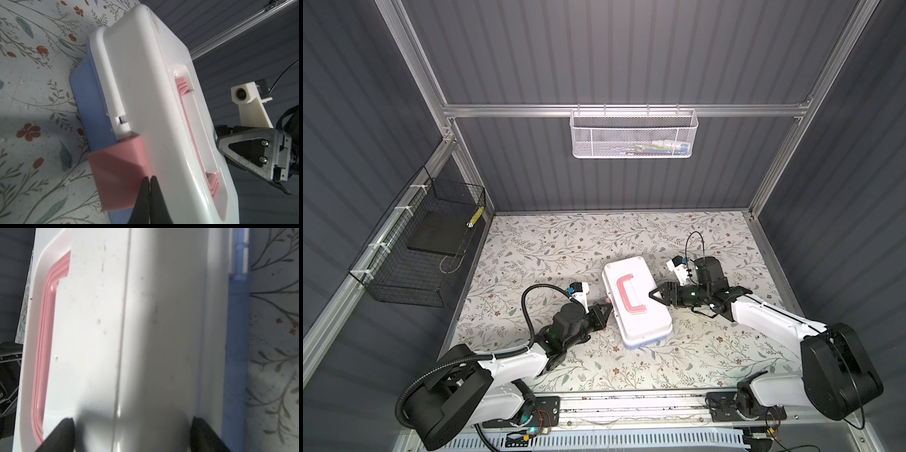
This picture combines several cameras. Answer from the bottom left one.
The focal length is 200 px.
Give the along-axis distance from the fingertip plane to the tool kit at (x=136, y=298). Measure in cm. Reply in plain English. 0.9 centimeters more.
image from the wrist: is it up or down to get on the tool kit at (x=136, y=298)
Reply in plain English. Up, in the camera frame.
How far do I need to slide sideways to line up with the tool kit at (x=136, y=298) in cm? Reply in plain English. 0.2 centimeters right or so.
